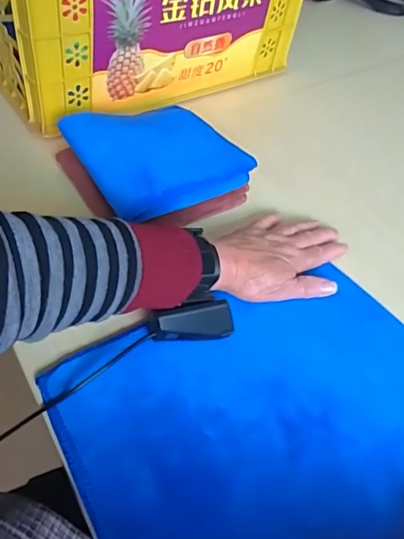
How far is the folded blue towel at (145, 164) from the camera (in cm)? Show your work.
Edge pixels: (86, 170), (256, 158)
Actual size: about 19.5 cm
Size in pixels = sqrt((256 - 86)^2 + (170 - 158)^2) = 170 px
Focal length: about 490 px
Distance from the camera = focal length * actual size / size in pixels = 490 * 19.5 / 170 = 56.2 cm
